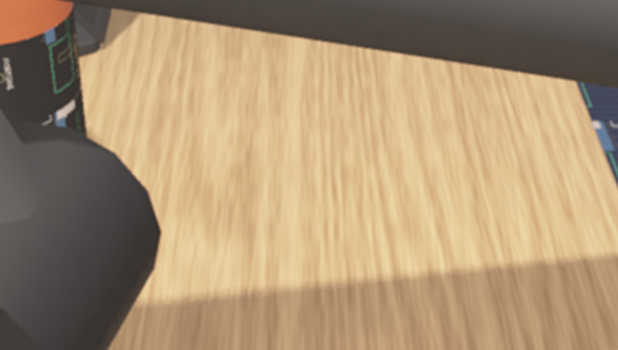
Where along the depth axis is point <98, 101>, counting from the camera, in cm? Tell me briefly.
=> It's about 87.0 centimeters away.
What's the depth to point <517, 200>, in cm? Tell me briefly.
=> About 77.1 centimeters from the camera.
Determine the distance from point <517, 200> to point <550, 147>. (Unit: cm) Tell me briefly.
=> About 7.1 centimeters.
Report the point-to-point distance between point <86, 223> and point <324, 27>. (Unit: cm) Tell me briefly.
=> Approximately 11.5 centimeters.
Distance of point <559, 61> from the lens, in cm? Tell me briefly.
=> The camera is 48.3 centimeters from point <559, 61>.
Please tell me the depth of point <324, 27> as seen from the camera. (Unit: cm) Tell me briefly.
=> Roughly 44.7 centimeters.
